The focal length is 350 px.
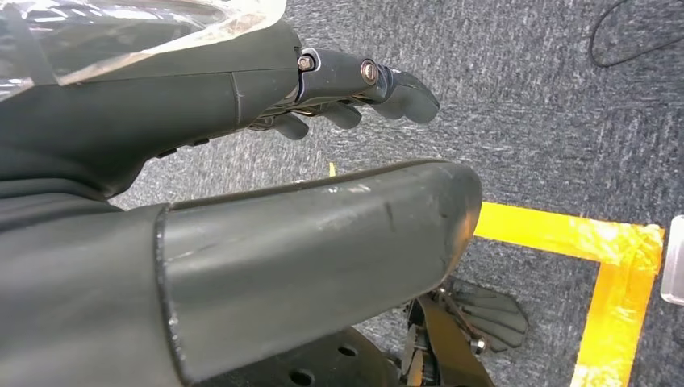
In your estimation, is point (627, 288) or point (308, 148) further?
point (308, 148)

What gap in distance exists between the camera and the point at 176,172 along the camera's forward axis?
1.071 meters

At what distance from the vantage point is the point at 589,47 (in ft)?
1.803

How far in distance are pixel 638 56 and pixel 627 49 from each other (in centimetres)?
1.8

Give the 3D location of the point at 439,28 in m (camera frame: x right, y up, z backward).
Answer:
(0.187, 0.331, -0.680)

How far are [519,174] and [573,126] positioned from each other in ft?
0.356

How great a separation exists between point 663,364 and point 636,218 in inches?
8.19

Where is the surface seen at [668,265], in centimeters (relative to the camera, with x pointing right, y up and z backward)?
(45.6, -9.7, -48.4)

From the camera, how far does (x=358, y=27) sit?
775 millimetres

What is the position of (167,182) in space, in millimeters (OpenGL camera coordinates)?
(-557, 45, -1092)

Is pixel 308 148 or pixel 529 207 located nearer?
pixel 529 207

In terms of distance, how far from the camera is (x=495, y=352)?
0.581 meters

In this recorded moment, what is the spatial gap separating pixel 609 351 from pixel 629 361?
25mm

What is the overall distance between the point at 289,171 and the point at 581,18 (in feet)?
2.098

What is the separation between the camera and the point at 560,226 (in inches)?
21.81

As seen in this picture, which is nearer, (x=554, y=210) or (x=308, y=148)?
(x=554, y=210)

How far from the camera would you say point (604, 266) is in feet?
1.716

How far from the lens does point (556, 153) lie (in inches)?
22.26

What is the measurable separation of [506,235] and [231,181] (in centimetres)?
69.3

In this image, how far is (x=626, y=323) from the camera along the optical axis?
507mm

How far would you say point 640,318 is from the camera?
499mm
